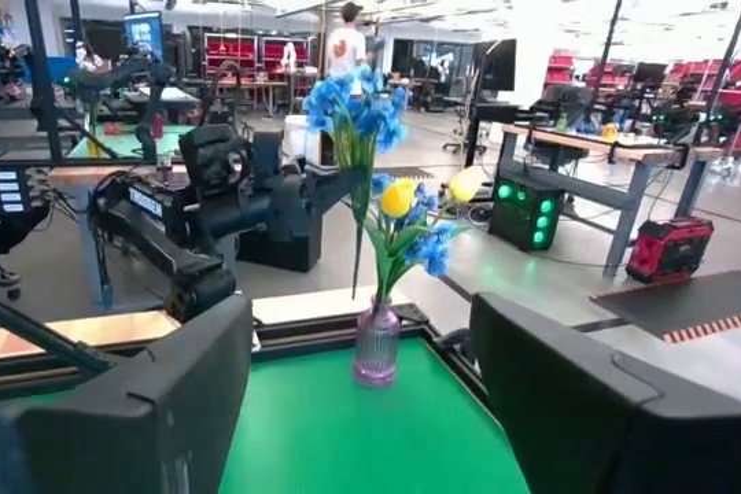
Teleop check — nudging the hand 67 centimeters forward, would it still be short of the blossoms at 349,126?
Nope
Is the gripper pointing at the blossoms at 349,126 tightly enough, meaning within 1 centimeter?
Nope
